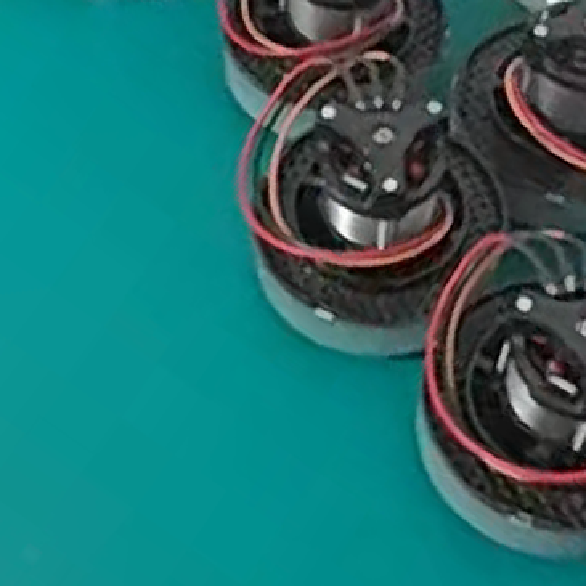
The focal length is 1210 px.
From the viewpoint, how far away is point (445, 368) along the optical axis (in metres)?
0.56

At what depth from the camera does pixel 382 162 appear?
54.5cm

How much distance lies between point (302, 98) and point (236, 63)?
0.08 meters

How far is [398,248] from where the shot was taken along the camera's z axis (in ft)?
1.90

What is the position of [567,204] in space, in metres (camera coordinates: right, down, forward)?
(0.146, -0.047, 0.633)

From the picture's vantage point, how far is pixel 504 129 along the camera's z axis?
0.66 meters

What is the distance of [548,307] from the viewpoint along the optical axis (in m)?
0.52

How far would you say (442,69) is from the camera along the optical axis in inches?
26.08

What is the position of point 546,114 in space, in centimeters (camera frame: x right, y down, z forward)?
(13.7, -9.6, 64.0)

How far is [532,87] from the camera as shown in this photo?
631 mm

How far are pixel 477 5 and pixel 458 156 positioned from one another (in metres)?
0.17

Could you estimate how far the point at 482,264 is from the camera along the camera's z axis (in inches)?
22.15

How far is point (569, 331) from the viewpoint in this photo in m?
0.50

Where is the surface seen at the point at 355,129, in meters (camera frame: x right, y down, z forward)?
(0.030, -0.078, 0.566)
